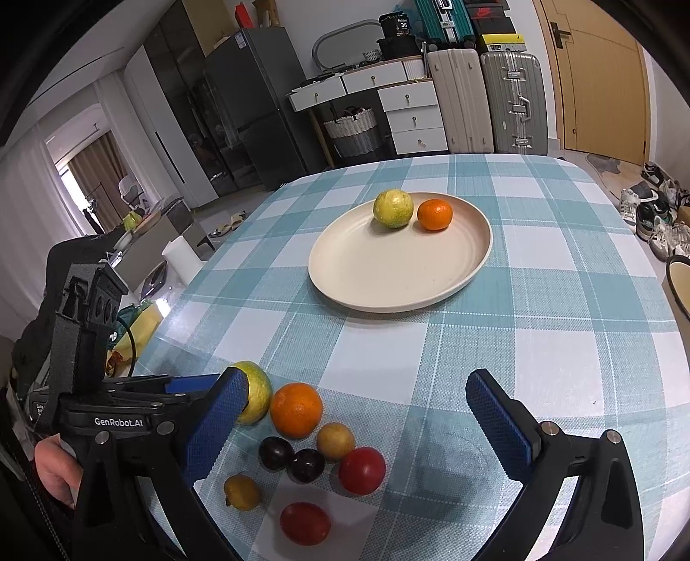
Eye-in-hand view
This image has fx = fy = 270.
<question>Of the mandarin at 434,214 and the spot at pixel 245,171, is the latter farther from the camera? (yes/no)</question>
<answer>yes</answer>
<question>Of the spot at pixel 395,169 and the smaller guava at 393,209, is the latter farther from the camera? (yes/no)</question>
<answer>no</answer>
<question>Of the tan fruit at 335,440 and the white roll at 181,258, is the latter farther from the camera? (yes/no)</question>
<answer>yes</answer>
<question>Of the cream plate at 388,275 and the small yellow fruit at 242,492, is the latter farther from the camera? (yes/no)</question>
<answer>no</answer>
